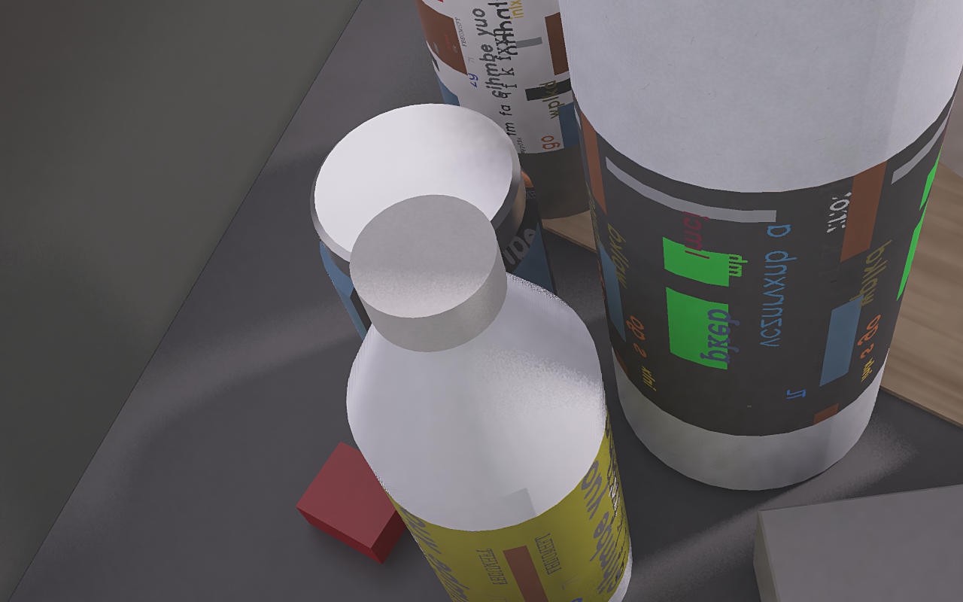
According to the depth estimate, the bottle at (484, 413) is 23.0 cm from the camera.
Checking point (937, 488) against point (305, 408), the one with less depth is point (937, 488).
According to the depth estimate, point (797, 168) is 22.0 cm from the camera.
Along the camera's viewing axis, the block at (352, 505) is 36.2 cm out.
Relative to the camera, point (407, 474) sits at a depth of 24.3 cm.
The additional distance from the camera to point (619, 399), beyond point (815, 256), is 13.6 cm.
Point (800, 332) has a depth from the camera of 27.3 cm.
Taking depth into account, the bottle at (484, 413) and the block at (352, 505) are 14.6 cm apart.
